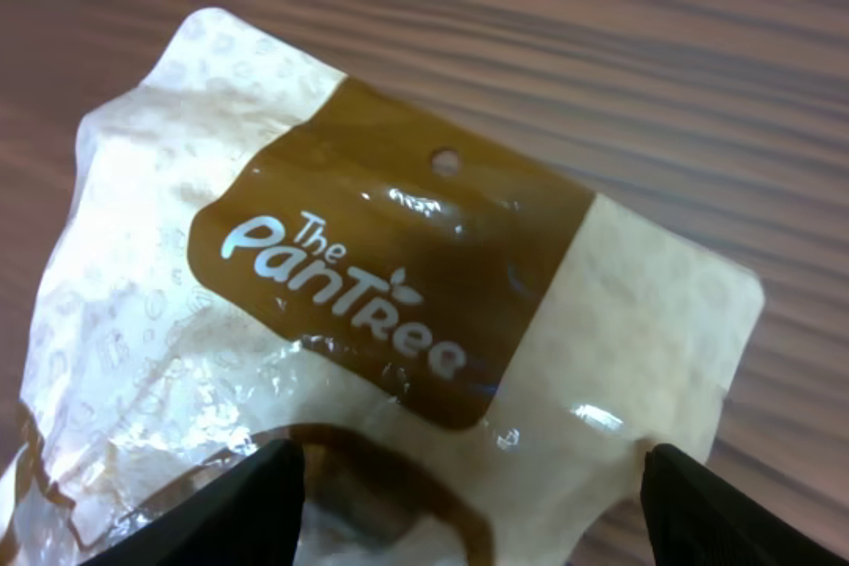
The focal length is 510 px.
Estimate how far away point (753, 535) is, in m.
0.061
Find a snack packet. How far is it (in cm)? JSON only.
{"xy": [337, 282], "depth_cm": 10.5}
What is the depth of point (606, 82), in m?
0.124
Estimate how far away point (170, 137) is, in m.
0.112
